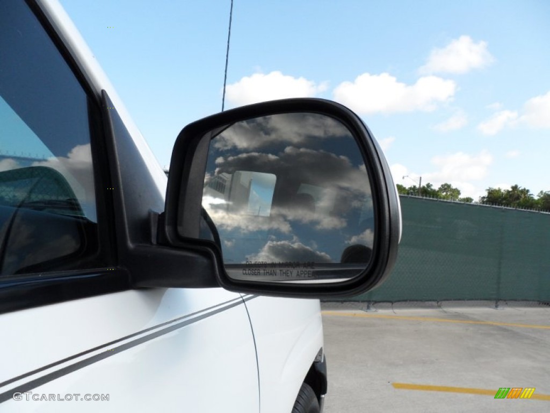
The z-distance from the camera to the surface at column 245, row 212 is 89.0cm.
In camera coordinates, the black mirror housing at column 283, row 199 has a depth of 86.6cm.
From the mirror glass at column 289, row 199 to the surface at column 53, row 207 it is 25.6cm.
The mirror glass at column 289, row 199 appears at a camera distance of 86.7cm.
